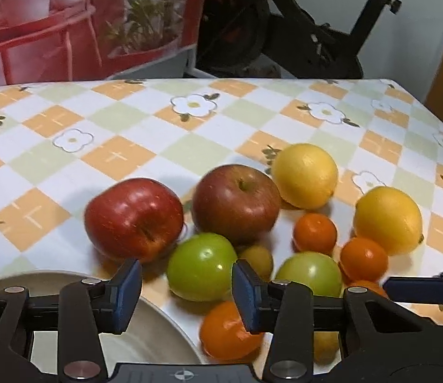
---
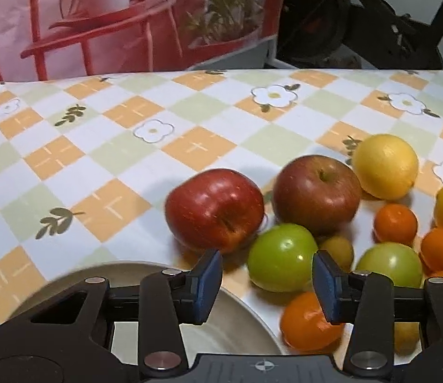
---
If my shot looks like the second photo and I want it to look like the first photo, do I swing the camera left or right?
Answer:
right
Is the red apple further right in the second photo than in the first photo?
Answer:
yes
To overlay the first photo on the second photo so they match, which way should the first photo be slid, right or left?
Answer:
right
